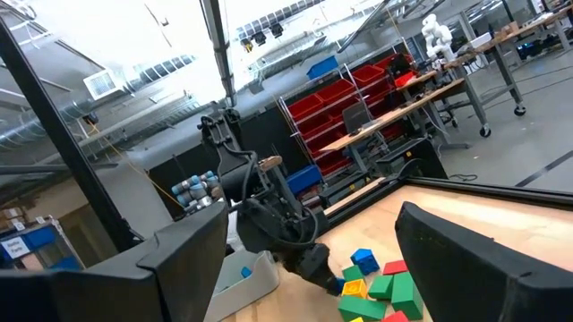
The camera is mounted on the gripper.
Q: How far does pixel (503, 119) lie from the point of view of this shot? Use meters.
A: Approx. 3.67 metres
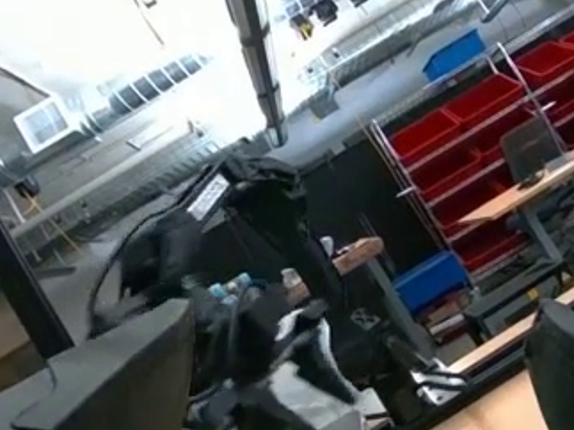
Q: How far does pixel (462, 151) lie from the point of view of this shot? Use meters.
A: Approx. 4.43 metres
